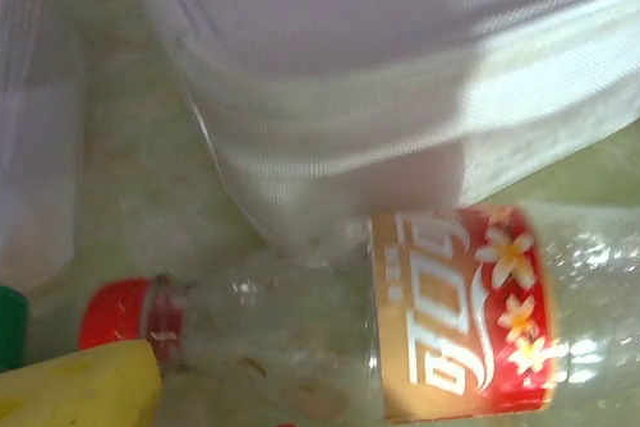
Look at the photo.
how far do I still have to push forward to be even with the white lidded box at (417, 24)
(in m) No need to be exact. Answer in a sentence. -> Along the tool axis, the white lidded box at (417, 24) sits beyond the tool tip by 0.08 m.
